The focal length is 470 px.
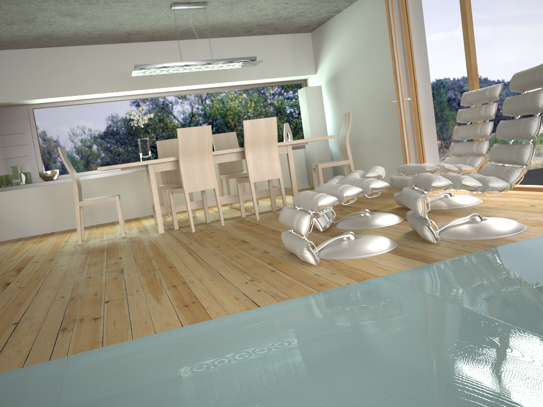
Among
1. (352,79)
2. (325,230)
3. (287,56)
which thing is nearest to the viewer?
(325,230)

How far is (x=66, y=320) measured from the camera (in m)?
2.31

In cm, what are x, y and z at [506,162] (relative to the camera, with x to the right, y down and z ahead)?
(149, -17, 298)

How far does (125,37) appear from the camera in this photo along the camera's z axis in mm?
6295

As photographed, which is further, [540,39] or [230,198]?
[230,198]

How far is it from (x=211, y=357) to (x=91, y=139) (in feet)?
19.4

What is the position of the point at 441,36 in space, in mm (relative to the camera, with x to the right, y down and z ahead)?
(6634, -5941, 18291)

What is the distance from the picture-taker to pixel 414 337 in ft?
5.19

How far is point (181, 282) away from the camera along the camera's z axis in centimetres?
275

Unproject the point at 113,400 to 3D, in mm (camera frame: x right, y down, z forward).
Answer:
(-483, 646, 1438)

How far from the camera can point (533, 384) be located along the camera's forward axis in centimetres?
121

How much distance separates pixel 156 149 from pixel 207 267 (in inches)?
178

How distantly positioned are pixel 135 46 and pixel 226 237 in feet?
12.7

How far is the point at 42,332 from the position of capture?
7.19 feet

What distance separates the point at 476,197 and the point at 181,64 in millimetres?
3355

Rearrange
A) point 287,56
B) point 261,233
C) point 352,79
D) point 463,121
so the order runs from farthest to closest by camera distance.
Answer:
point 287,56 > point 352,79 > point 463,121 > point 261,233

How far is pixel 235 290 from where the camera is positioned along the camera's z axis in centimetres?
242

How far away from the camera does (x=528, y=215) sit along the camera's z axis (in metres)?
3.21

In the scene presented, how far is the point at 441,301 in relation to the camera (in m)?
1.87

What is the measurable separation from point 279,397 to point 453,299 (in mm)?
909

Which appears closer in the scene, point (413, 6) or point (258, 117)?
point (413, 6)

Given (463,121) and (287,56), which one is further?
(287,56)

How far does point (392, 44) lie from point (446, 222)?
2146mm
